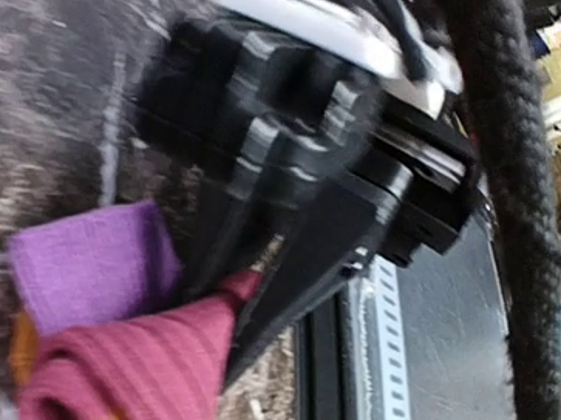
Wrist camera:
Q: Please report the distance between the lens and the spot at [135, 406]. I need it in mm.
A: Depth: 113 mm.
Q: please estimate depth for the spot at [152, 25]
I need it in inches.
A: Its depth is about 10 in.
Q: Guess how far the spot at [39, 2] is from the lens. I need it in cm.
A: Estimated at 19 cm.
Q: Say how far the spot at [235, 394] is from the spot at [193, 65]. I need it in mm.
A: Straight line: 157 mm.
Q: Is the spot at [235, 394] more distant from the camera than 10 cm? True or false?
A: true
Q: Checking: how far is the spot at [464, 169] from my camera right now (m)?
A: The depth is 0.15 m.
